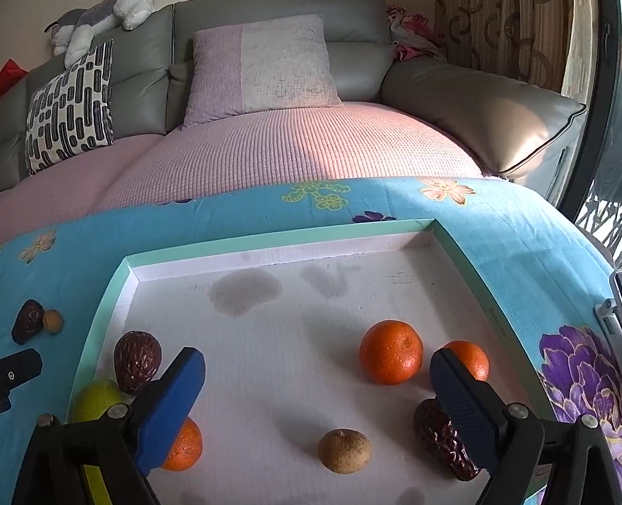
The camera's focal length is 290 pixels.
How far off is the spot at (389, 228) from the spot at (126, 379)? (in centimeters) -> 23.7 centimeters
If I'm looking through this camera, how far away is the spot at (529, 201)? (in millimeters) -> 334 millimeters
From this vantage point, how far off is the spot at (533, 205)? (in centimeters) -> 32.6 centimeters
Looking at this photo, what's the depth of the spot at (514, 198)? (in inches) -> 13.4 inches
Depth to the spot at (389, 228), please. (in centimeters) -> 24.9 centimeters
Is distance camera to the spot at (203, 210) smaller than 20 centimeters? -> no
